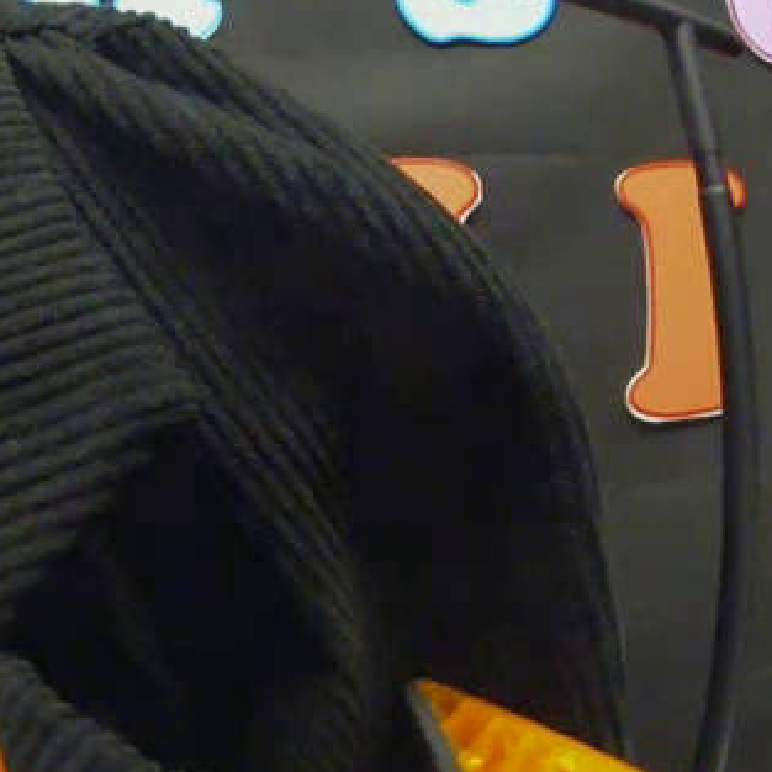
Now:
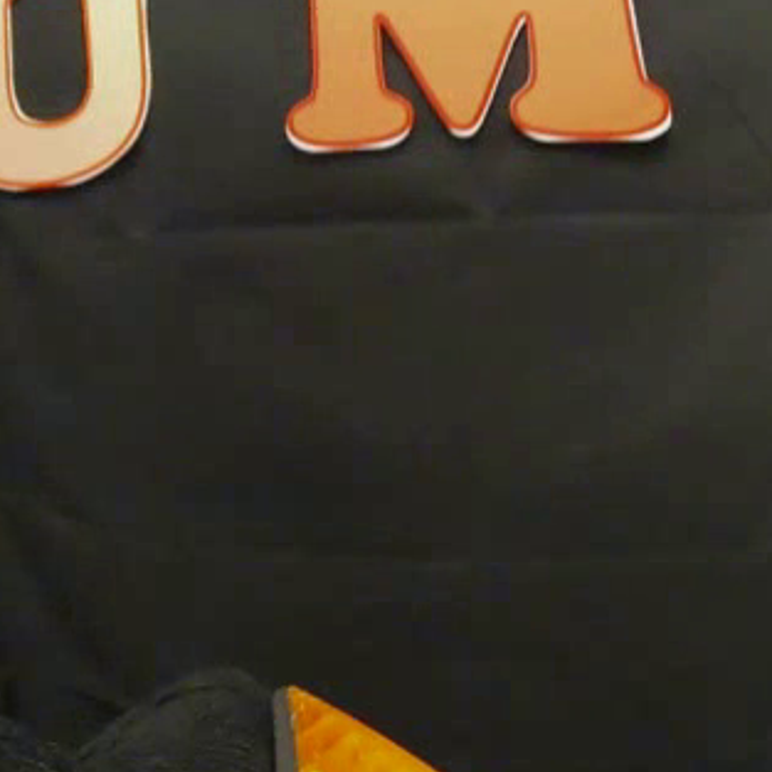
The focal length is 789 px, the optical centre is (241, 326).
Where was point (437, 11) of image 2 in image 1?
hidden
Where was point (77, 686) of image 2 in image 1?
out of view
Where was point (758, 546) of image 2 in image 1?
hidden
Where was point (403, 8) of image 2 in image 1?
hidden
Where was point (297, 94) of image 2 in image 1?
hidden
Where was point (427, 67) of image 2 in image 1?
hidden
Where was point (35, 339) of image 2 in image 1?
out of view
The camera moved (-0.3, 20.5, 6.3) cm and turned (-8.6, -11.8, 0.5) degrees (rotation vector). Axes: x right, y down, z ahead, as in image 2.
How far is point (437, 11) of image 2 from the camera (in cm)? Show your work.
Match in image 1: hidden, so can't triangulate
Depth by eye ≈ 68.2 cm
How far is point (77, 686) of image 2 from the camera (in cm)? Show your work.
Match in image 1: out of view, so can't triangulate
Depth by eye ≈ 94.2 cm
